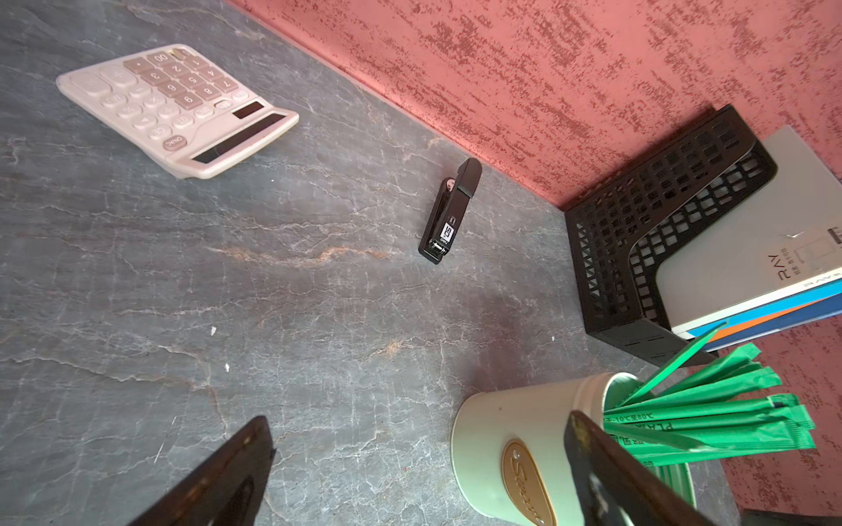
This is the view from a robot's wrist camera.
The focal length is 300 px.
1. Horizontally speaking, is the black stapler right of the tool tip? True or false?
True.
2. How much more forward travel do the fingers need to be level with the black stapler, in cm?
32.2 cm.
